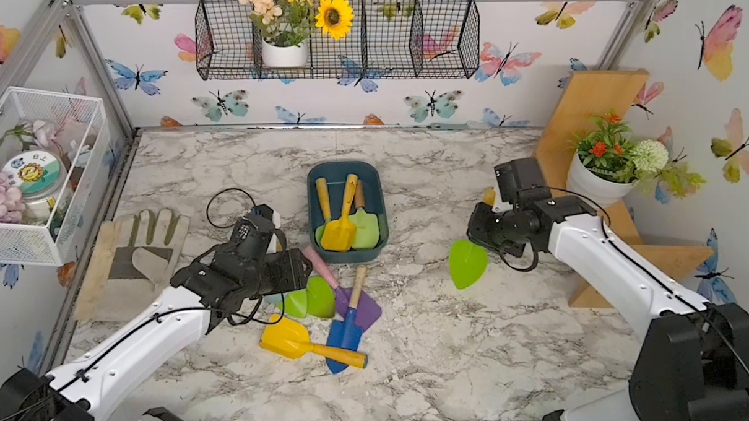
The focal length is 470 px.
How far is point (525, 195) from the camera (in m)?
0.689
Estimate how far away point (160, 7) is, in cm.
100.3
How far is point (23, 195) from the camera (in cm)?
64.1
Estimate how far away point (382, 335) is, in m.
0.890
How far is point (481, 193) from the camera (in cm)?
110.8
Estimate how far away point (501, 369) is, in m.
0.854
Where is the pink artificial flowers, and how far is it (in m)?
(4, 204), 0.612 m
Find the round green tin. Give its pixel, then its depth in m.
(36, 174), 0.668 m
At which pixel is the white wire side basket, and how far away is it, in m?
(26, 186), 0.655 m
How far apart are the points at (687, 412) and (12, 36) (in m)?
1.096
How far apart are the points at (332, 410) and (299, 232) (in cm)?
36.8
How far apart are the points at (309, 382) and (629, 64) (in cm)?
96.9
